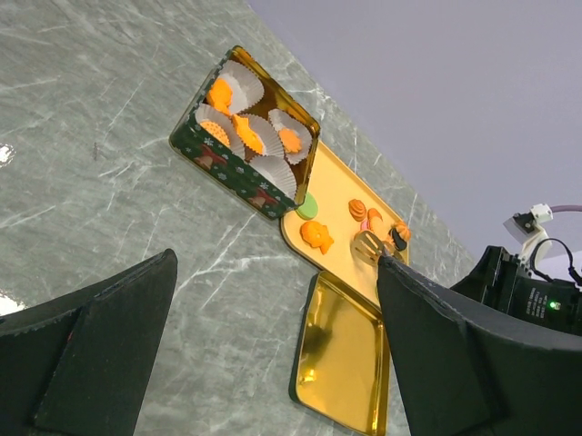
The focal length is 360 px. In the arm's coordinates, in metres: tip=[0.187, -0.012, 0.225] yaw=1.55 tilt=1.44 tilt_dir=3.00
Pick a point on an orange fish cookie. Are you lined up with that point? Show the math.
Orange fish cookie: at (314, 232)
Going straight down, the gripper lands at: (91, 333)
Offset right in the image ≈ 0.243 m
Offset up in the image ≈ 0.175 m
Image right, in the arm's axes = (cos(yaw), sin(yaw)) = (cos(1.55), sin(1.55)) = (0.021, 1.000)
Image up, in the arm's axes = (-sin(yaw), cos(yaw)) = (-1.000, 0.021)
Move = offset right * image right + offset up * image up = 0.243 * (0.021, 1.000) + 0.175 * (-1.000, 0.021) = (-0.170, 0.247) m
New position = tip + move = (0.187, -0.012) + (-0.170, 0.247) = (0.017, 0.235) m
Length of the move = sqrt((-0.170)^2 + 0.247^2) = 0.300 m
Lined up (within 0.02 m)? 0.300 >= 0.02, so no
